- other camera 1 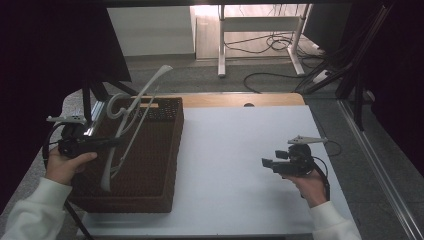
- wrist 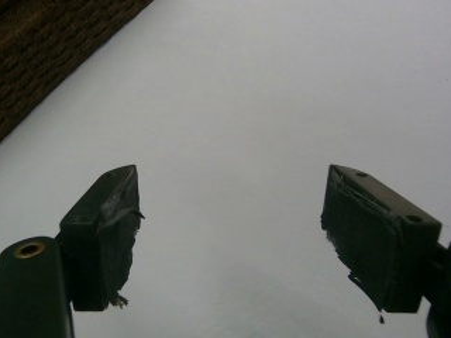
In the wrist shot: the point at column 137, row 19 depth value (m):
0.371
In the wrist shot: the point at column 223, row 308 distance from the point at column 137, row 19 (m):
0.347
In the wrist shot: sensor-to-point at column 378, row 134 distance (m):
0.216
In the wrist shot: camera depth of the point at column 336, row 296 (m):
0.169
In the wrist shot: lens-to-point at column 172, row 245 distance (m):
0.205
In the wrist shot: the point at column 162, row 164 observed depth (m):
0.243
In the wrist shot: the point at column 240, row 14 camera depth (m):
0.327
